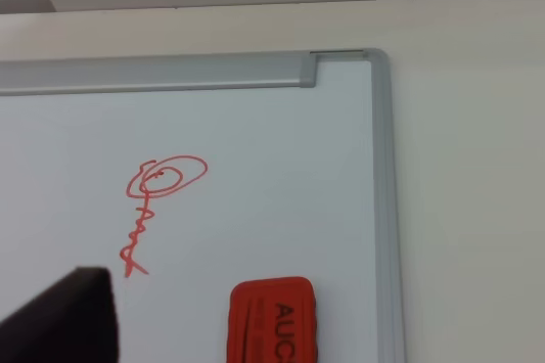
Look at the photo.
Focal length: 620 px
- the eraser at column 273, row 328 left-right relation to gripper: left
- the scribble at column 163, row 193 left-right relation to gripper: left
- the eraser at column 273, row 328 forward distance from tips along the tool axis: 8.6 in
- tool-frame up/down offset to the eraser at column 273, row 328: 7.6 in down
